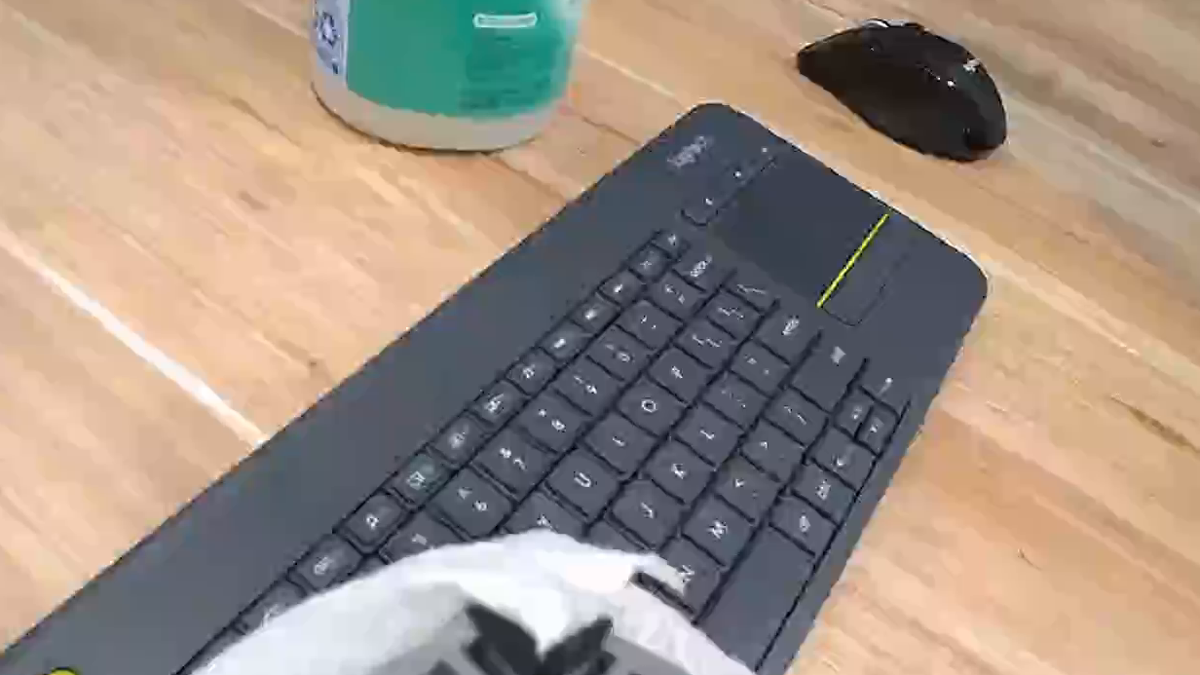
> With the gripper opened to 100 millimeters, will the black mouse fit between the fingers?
yep
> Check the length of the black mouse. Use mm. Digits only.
100
